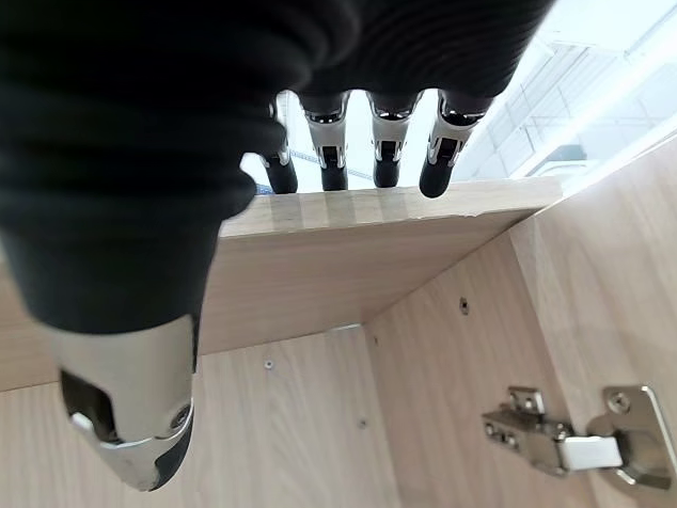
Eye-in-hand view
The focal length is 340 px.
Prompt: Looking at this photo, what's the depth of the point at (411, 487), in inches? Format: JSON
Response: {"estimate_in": 15.5}

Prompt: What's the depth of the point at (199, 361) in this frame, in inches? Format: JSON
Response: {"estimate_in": 16.2}

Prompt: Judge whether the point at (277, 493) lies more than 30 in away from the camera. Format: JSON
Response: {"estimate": false}

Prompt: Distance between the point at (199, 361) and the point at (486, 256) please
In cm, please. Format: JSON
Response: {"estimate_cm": 35.4}

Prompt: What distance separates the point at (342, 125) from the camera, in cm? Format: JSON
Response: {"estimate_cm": 15.1}

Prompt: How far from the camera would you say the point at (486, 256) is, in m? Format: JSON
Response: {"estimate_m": 0.243}

